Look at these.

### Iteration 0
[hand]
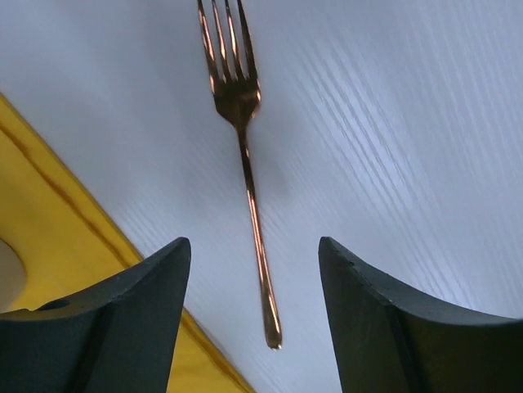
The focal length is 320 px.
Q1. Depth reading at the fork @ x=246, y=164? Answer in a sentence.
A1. The fork @ x=246, y=164 has a depth from the camera of 6.8 inches.

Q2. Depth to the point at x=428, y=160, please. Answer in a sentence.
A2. Measured from the camera, the point at x=428, y=160 is 6.8 inches away.


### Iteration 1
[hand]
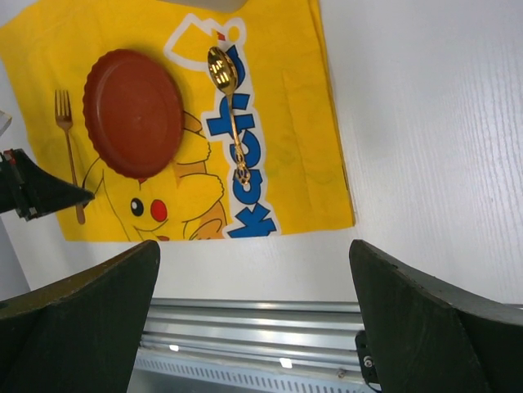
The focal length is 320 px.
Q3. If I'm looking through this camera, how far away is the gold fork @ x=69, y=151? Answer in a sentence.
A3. The distance from the camera to the gold fork @ x=69, y=151 is 21.2 inches.

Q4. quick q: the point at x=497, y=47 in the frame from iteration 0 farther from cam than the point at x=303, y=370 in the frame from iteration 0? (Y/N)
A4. N.

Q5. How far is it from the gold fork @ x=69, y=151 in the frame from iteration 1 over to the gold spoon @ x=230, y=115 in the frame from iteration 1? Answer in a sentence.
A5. Measured point to point, the gold fork @ x=69, y=151 in the frame from iteration 1 and the gold spoon @ x=230, y=115 in the frame from iteration 1 are 12.8 inches apart.

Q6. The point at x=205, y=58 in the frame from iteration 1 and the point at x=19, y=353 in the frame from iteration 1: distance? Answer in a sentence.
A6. The distance of the point at x=205, y=58 in the frame from iteration 1 from the point at x=19, y=353 in the frame from iteration 1 is about 15.0 inches.

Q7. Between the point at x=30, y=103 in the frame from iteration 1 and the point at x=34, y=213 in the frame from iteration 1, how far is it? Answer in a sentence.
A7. A straight line from the point at x=34, y=213 in the frame from iteration 1 to the point at x=30, y=103 in the frame from iteration 1 would be 9.0 inches long.

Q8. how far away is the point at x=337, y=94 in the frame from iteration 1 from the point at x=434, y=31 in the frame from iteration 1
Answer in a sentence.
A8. The distance from the point at x=434, y=31 in the frame from iteration 1 to the point at x=337, y=94 in the frame from iteration 1 is 3.9 inches.

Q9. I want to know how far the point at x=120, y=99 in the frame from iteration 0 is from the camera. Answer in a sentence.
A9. The photo places the point at x=120, y=99 in the frame from iteration 0 at a depth of 6.2 inches.

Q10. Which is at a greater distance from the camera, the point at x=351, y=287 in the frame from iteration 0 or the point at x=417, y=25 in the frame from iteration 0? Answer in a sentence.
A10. Between the point at x=417, y=25 in the frame from iteration 0 and the point at x=351, y=287 in the frame from iteration 0, the one that lies farther from the camera is the point at x=417, y=25 in the frame from iteration 0.

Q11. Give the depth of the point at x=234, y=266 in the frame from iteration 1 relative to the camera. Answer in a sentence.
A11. In camera coordinates, the point at x=234, y=266 in the frame from iteration 1 has a depth of 18.0 inches.

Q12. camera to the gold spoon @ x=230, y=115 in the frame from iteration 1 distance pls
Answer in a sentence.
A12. The distance from the camera to the gold spoon @ x=230, y=115 in the frame from iteration 1 comes out to 15.3 inches.

